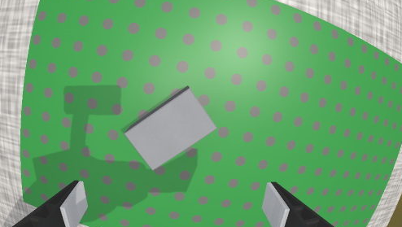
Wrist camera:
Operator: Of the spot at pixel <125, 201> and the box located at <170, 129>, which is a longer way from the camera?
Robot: Looking at the spot at pixel <125, 201> and the box located at <170, 129>, the one further back is the spot at pixel <125, 201>.
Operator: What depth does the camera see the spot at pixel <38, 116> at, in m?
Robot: The z-distance from the camera to the spot at pixel <38, 116> is 0.193 m.
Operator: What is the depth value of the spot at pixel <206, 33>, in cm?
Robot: Measured from the camera, the spot at pixel <206, 33> is 19.7 cm away.
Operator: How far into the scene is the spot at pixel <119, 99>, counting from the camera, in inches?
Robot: The camera sees the spot at pixel <119, 99> at a depth of 7.9 in.
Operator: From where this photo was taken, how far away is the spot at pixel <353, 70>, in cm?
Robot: The distance between the lens and the spot at pixel <353, 70> is 22.1 cm.
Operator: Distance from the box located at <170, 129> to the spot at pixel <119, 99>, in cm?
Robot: A straight line from the spot at pixel <119, 99> to the box located at <170, 129> would be 6.1 cm long.
